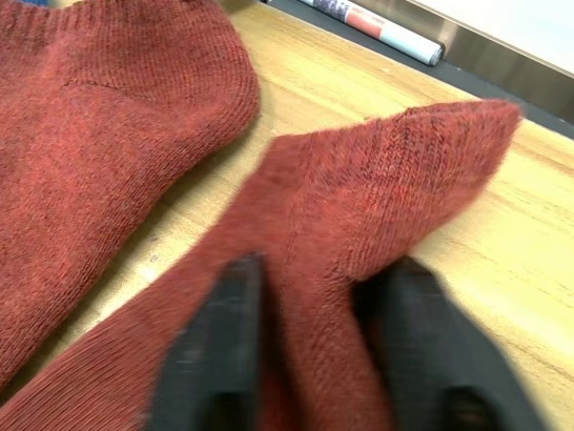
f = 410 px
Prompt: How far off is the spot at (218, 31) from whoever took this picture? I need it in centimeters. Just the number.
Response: 13.9

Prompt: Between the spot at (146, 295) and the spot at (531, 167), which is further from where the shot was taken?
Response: spot at (531, 167)

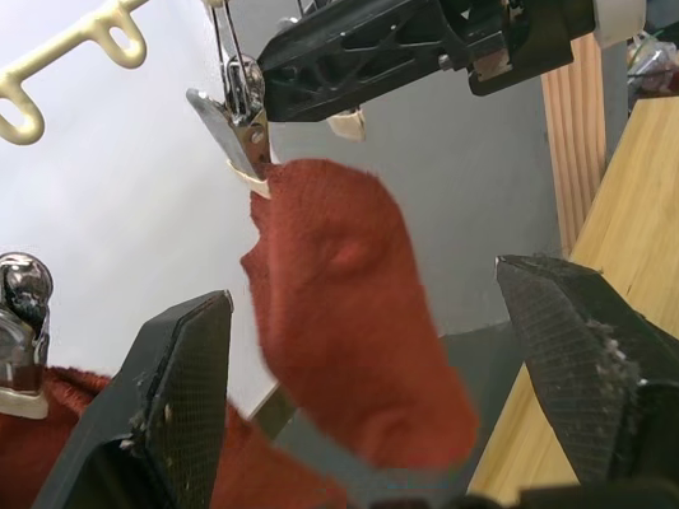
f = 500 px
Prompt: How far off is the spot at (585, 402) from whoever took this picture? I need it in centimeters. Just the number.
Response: 7.3

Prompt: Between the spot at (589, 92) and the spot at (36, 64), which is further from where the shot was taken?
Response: spot at (589, 92)

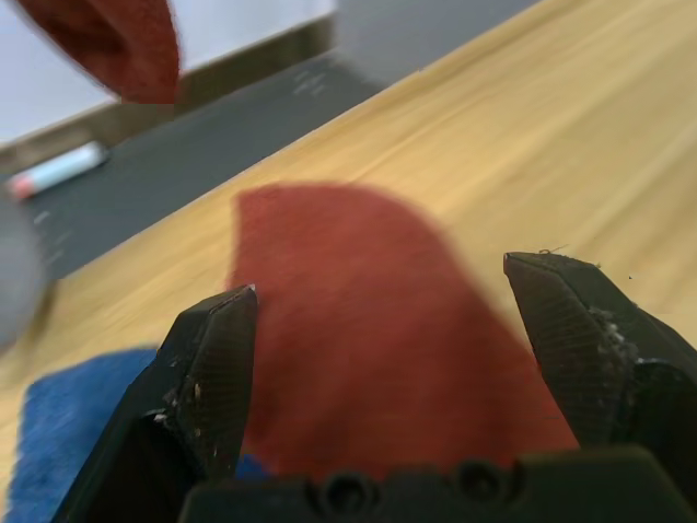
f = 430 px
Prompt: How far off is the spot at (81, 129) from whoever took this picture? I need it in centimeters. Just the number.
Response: 89.9

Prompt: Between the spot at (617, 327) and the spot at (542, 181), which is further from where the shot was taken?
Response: spot at (542, 181)

